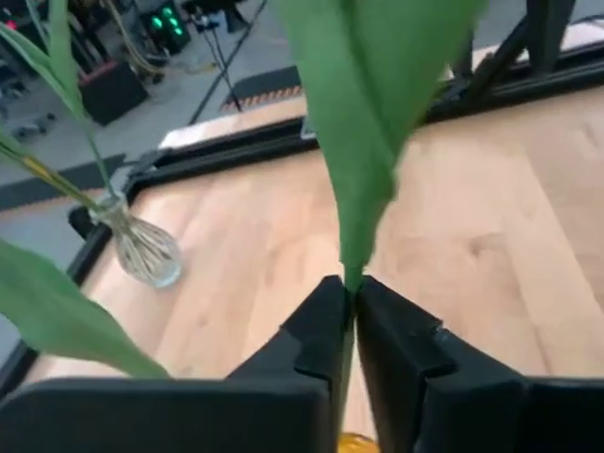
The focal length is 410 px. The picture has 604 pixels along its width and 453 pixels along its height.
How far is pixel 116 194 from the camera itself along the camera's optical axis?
1.359 ft

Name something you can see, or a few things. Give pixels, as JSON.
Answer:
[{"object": "broad leaf", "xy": [365, 113]}]

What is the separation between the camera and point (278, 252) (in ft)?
1.456

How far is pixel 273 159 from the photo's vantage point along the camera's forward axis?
589 mm

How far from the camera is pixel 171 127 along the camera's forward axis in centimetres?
313.3

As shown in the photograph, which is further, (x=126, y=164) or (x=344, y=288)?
(x=126, y=164)

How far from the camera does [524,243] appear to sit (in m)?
0.345

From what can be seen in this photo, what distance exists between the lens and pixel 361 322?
3.80 inches

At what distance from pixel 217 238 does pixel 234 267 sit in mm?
65

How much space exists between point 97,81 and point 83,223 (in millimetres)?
3485

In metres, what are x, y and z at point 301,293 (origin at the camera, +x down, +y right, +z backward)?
(0.064, 0.000, -0.389)

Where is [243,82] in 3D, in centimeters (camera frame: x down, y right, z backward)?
(-117.2, -47.5, -333.7)

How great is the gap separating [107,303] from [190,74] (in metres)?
3.914

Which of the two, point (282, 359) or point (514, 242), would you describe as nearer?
point (282, 359)

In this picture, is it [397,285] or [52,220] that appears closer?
[397,285]

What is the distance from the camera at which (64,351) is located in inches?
5.11

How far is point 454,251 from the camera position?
364mm

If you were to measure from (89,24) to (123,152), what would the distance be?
1.693m
